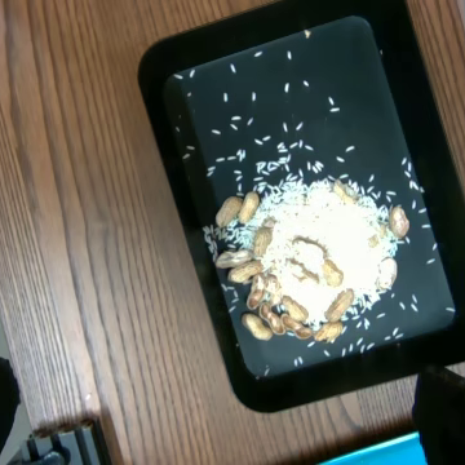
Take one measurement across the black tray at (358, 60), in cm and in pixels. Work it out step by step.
True size ≈ 19.4 cm
Edges: (186, 236), (450, 158)
Apparent size = √((450 - 186)² + (236 - 158)²) = 275 px
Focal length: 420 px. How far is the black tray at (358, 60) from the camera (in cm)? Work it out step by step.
Depth = focal length × true size / apparent size = 420 × 19.4 / 275 = 29.6 cm
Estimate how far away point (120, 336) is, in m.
0.338
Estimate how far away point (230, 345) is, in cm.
32.6
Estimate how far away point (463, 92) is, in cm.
31.4
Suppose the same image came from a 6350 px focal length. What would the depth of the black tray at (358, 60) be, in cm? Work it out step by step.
Depth = focal length × true size / apparent size = 6350 × 19.4 / 275 = 448.0 cm
